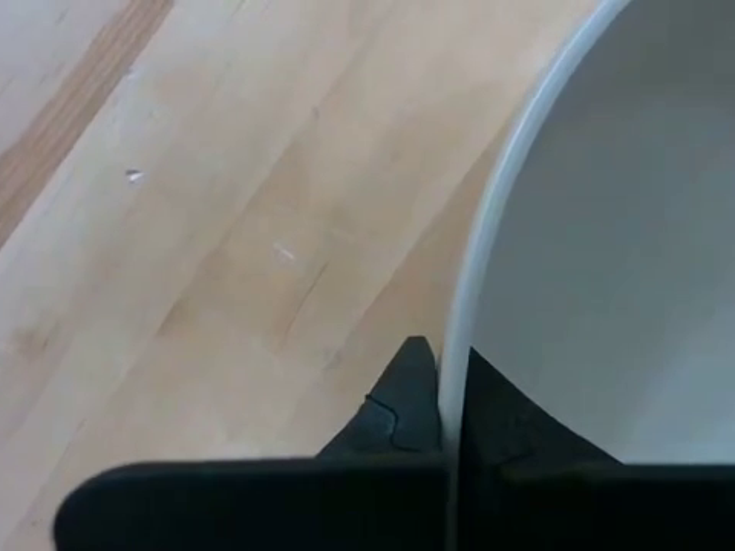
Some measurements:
point (642, 334) depth from viewpoint: 13.7 cm.
point (565, 495) depth from viewpoint: 4.8 cm.
point (95, 458) depth from viewpoint: 14.3 cm.
point (718, 210) depth from viewpoint: 13.2 cm.
point (75, 117) depth from viewpoint: 13.2 cm.
point (238, 380) depth from viewpoint: 14.2 cm.
point (734, 368) range from camera: 14.2 cm.
